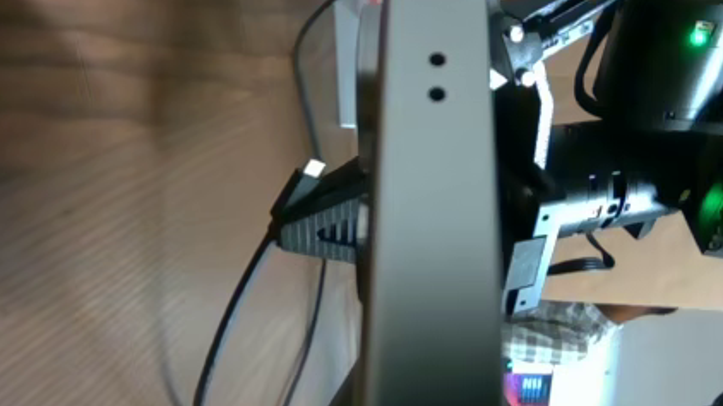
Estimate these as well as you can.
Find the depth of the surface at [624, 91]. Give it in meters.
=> Around 0.238 m.
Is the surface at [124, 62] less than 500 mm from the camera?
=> Yes.
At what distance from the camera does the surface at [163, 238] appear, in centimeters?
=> Around 25.9 cm.
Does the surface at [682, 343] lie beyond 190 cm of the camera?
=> Yes.
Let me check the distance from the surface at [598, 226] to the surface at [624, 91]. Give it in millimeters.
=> Around 63 mm.
